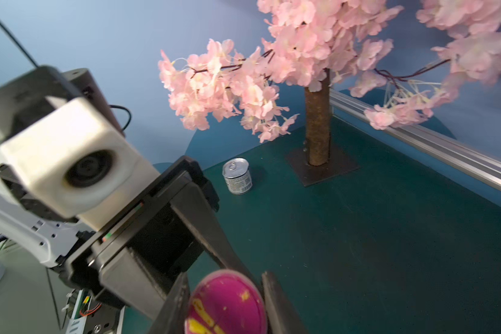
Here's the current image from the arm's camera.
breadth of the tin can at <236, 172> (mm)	68
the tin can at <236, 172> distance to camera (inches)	21.7
